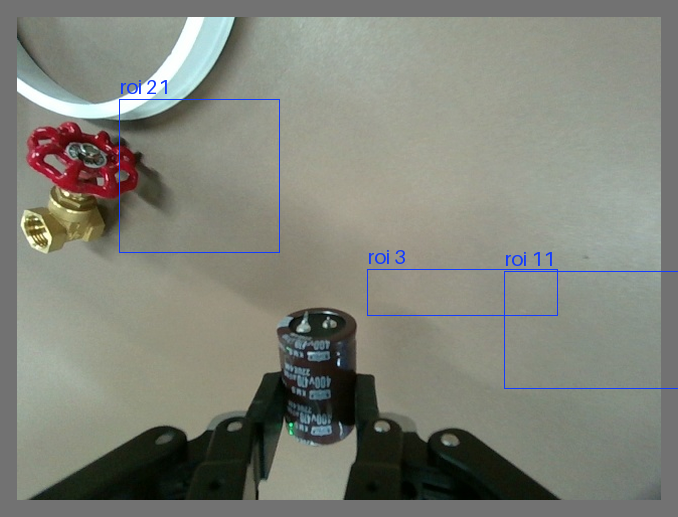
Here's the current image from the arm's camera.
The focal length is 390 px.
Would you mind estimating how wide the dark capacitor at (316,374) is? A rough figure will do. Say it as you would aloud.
three centimetres
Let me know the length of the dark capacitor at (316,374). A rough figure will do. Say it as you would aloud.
five centimetres
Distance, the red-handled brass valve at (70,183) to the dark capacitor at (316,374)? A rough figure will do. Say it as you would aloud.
sixteen centimetres
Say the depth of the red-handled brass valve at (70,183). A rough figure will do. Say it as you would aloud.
nineteen centimetres
